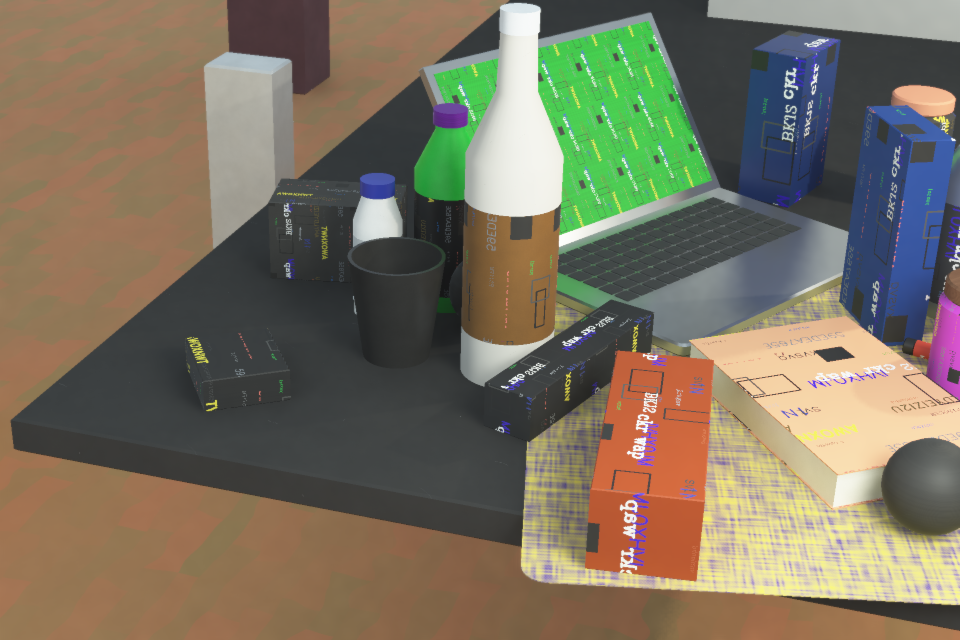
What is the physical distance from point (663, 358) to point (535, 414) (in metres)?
0.105

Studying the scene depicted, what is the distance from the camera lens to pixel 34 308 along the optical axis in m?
2.822

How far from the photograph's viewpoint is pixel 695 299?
138.7 centimetres

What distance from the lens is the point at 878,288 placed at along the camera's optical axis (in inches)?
52.49

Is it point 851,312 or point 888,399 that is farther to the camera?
point 851,312

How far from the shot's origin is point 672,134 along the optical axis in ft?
5.316

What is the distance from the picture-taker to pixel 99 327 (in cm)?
275.9

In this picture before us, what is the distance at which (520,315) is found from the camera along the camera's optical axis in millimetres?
1220

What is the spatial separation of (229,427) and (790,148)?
713mm

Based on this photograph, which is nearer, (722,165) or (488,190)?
(488,190)

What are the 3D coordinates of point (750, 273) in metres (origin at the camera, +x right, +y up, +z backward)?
(0.251, 0.043, -1.442)

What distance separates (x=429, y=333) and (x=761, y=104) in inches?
20.55

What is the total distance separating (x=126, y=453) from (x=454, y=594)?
965 millimetres

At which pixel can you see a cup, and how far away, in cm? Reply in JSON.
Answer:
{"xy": [396, 298], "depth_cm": 124.1}

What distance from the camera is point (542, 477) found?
1.128m

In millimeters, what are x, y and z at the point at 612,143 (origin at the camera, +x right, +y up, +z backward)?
(133, 178, -1564)

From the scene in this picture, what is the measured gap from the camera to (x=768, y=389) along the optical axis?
1198mm

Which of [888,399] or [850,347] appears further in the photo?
[850,347]
